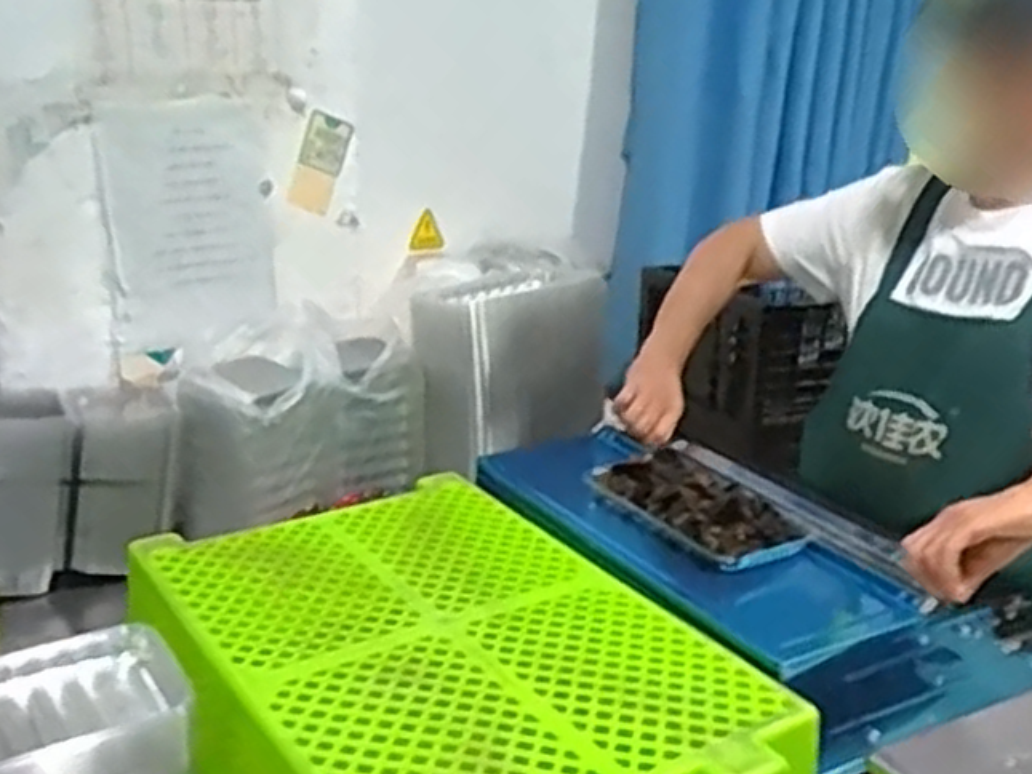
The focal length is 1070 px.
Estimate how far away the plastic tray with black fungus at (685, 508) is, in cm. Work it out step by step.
Edges: (615, 463), (783, 558)
Actual span ≈ 19.4 cm
Apparent span = √((783 − 615)² + (558 − 463)²) = 193 px
Distance from the camera = focal length × actual span ÷ apparent span = 1070 × 19.4 ÷ 193 = 107.6 cm
